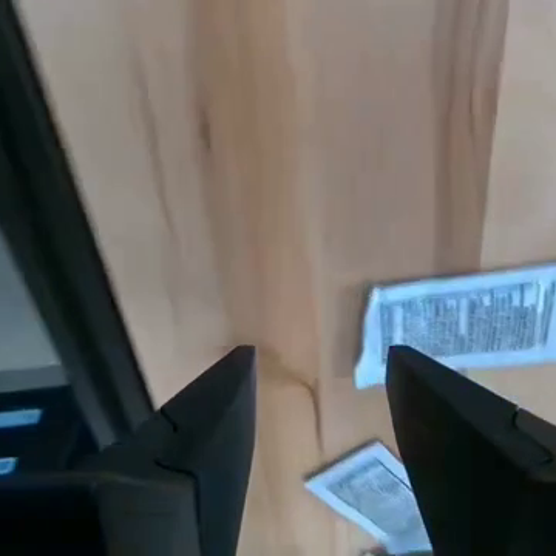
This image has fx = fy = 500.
Question: what depth is the printed white sachet near (481, 322) at
Give it in inches.
Answer: 5.4 inches

Question: what depth is the black frame rail near (50, 232) at
Give it in inches.
Answer: 4.6 inches

Question: Please give the horizontal and the vertical move that line up the jaws with the black frame rail near (50, 232). Give it in inches.
Answer: 2.6 inches to the left and 1.0 inches up

